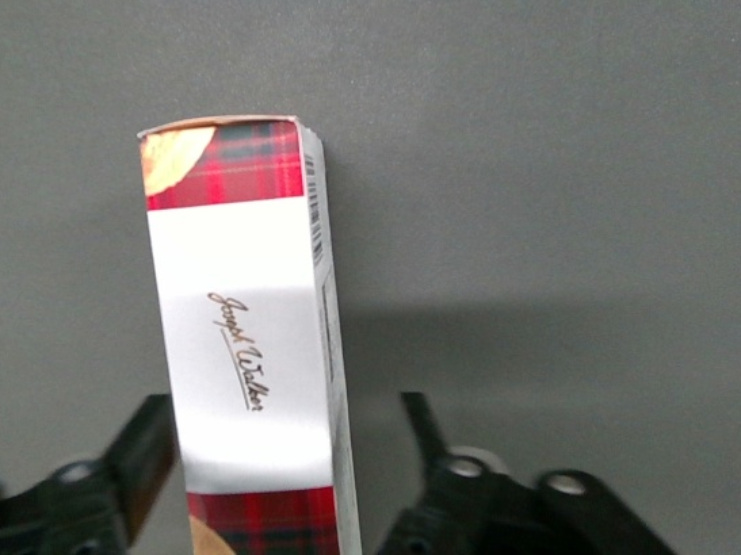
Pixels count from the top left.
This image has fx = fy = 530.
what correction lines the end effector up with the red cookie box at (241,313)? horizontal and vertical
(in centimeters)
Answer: 0.7 cm to the left / 3.9 cm up
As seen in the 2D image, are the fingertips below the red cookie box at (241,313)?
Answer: yes
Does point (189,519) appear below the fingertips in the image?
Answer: yes
